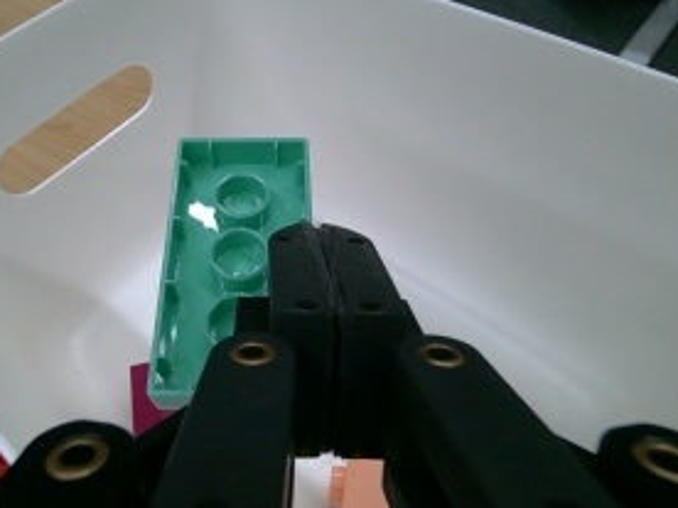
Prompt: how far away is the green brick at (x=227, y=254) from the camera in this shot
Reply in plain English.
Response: The camera is 13.5 centimeters from the green brick at (x=227, y=254).

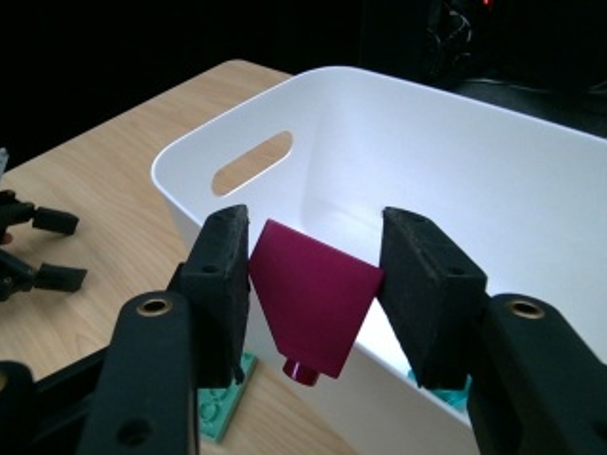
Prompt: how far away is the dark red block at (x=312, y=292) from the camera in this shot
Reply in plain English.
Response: The camera is 9.8 centimeters from the dark red block at (x=312, y=292).

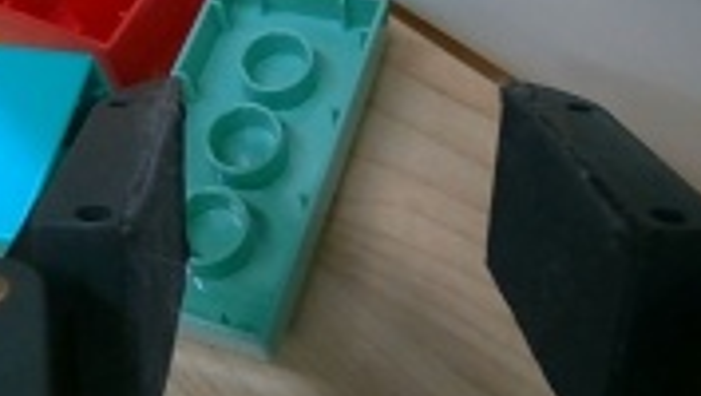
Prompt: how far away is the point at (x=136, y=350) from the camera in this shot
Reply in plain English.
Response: The camera is 7.6 centimeters from the point at (x=136, y=350).

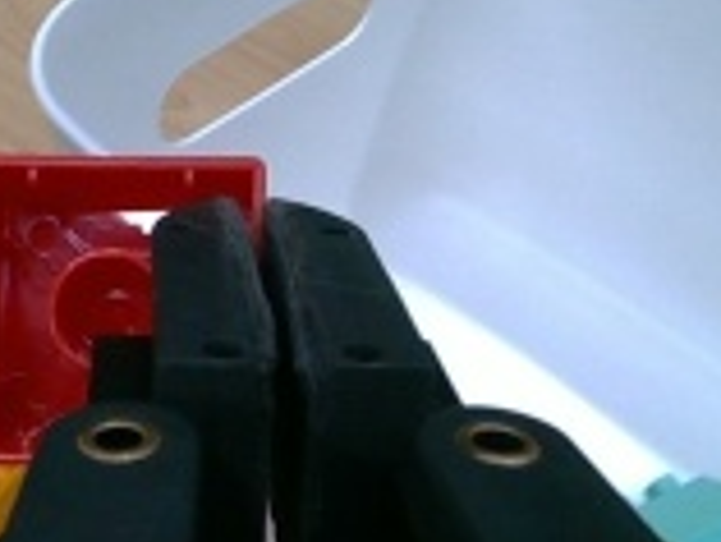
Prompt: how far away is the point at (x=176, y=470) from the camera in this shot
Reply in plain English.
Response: The camera is 6.9 centimeters from the point at (x=176, y=470).

